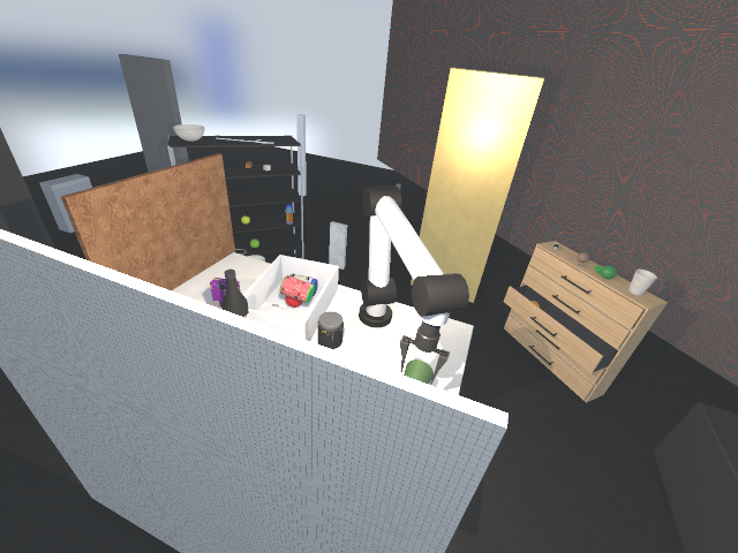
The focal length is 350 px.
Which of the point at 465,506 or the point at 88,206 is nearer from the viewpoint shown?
the point at 465,506

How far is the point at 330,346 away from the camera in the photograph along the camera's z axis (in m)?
1.186

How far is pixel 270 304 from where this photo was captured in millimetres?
1374

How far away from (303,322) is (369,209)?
1.402 ft

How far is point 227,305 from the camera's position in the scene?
104.2 centimetres

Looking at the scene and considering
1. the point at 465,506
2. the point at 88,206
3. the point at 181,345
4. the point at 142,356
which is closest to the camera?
the point at 465,506

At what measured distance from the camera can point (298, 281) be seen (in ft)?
4.189

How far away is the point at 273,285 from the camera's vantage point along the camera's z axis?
1446 mm

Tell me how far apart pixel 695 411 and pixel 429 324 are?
4.887 ft

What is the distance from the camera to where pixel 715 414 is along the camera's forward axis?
4.791ft

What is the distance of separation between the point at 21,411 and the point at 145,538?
0.931 m

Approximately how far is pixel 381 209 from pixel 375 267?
0.223 metres

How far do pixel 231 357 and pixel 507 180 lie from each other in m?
2.069

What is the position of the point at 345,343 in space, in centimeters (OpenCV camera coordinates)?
(-8.4, 23.9, 123.2)

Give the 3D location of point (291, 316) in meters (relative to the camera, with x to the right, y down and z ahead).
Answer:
(-0.297, 0.152, 1.327)

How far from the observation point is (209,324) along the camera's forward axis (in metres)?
0.473

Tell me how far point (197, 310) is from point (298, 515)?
47.4 cm

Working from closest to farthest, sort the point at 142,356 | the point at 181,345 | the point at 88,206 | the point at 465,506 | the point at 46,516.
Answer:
1. the point at 465,506
2. the point at 181,345
3. the point at 142,356
4. the point at 88,206
5. the point at 46,516

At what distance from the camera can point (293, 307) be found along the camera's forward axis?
1350 millimetres

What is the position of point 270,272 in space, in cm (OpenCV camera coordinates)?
(-39.3, -1.6, 138.7)

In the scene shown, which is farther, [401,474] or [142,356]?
[142,356]

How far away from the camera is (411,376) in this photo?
994mm
